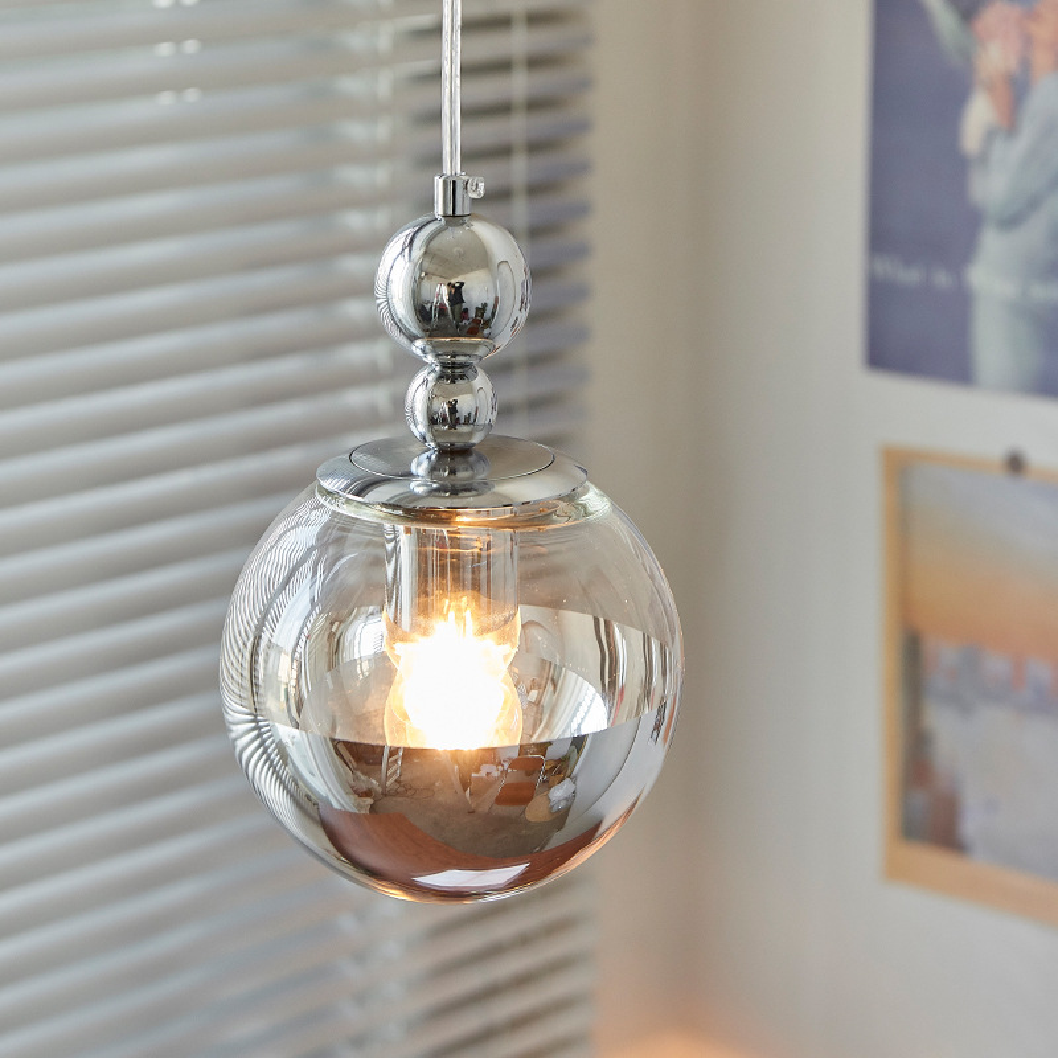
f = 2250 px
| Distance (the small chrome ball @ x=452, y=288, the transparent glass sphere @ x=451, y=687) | 13.4 cm |
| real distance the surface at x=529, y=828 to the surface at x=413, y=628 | 7.4 cm |
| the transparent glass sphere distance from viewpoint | 71.0 cm |
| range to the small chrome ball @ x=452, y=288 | 74.6 cm |
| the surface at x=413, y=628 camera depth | 71.0 cm |
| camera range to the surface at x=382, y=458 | 76.1 cm |
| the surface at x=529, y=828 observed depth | 71.9 cm |
